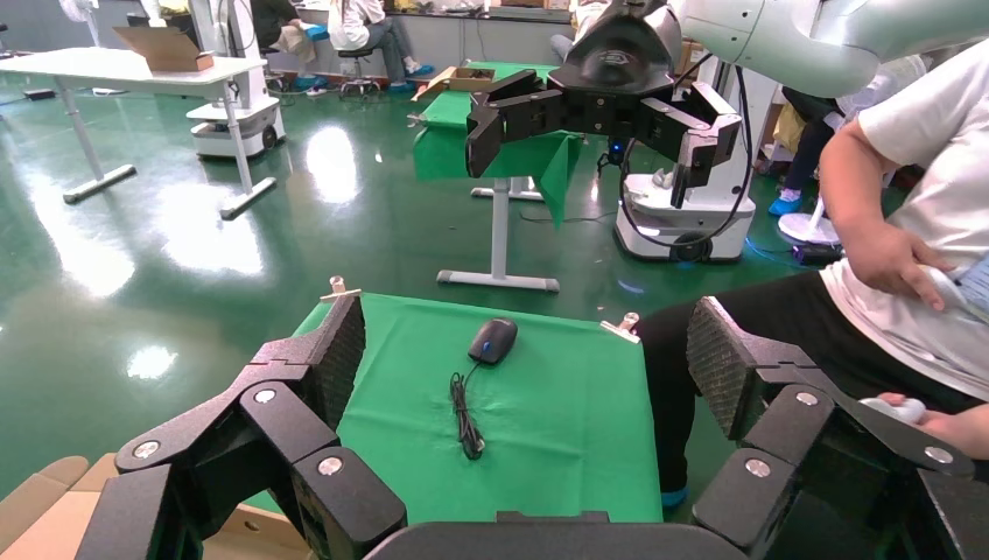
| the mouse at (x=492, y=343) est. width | 5.6 centimeters |
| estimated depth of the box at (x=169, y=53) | 214.3 centimeters |
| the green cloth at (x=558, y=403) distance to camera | 69.1 centimeters |
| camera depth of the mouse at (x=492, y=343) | 75.1 centimeters |
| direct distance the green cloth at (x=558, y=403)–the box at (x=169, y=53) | 237.1 centimeters |
